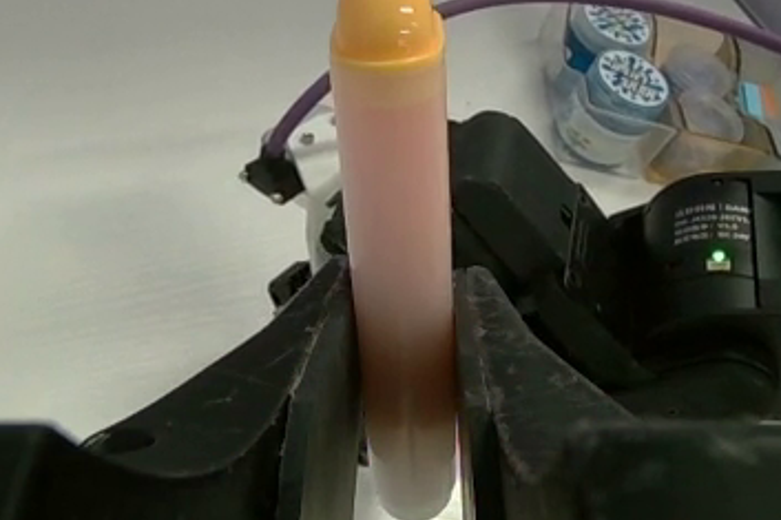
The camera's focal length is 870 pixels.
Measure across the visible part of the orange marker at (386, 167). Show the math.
Actual size ≈ 1.3 cm
Endpoints: (342, 170), (448, 165)
Size in pixels = √((448 - 342)² + (170 - 165)²) = 106 px
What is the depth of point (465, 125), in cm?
27.8
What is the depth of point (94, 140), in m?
0.53
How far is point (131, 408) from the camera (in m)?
0.43
